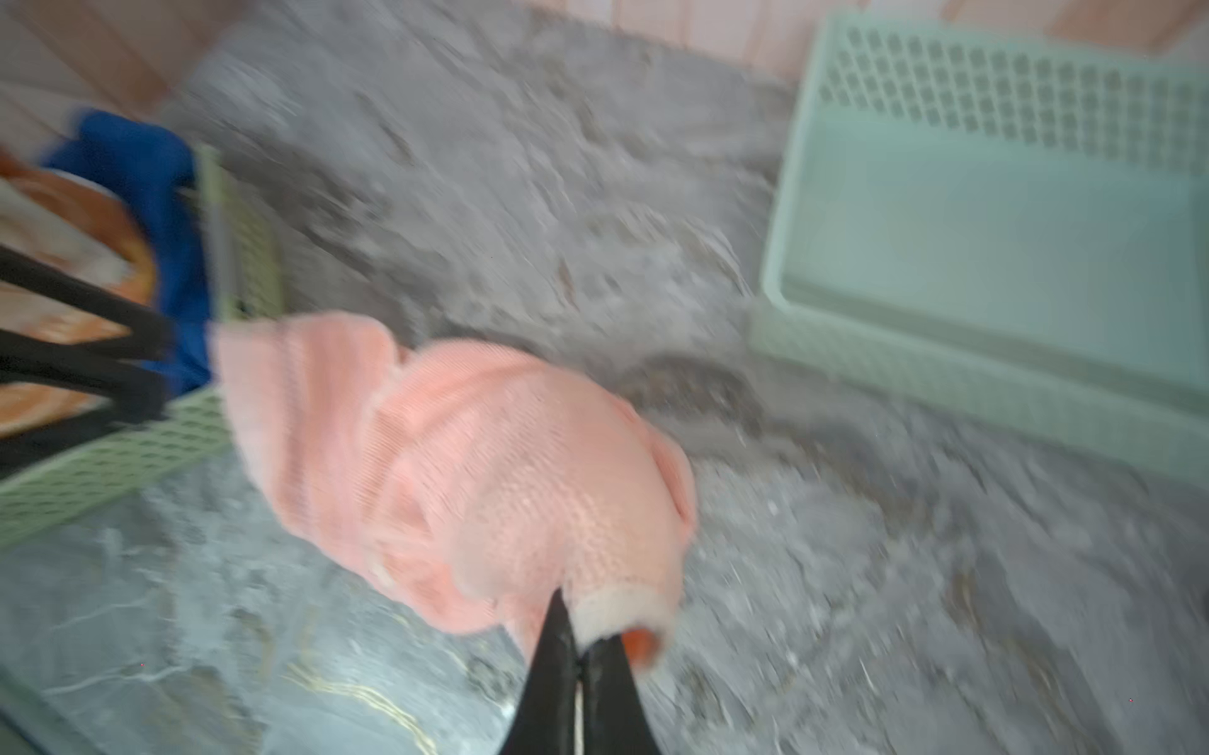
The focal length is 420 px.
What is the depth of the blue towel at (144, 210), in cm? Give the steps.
Physical span ≈ 17.4 cm
Opposite edges: (92, 111), (204, 324)
Span in pixels = √((204 - 92)² + (324 - 111)²) = 241 px
Depth = focal length × physical span / span in pixels = 420 × 17.4 / 241 = 30.3 cm
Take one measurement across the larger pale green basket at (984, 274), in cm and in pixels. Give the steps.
Physical span ≈ 27.0 cm
Opposite edges: (977, 416), (1051, 42)
Span in pixels = √((1051 - 977)² + (416 - 42)²) = 381 px
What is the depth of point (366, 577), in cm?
28.3
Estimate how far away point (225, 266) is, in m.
0.29
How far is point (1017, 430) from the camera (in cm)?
30.1
